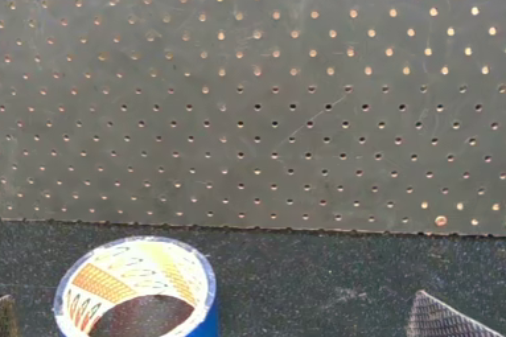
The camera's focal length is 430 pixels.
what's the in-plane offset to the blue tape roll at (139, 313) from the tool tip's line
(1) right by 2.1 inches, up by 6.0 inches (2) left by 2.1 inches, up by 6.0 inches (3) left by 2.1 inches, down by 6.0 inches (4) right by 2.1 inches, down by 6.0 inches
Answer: 3
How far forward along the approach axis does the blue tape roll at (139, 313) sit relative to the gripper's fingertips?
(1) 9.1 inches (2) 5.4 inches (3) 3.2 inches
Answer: 2
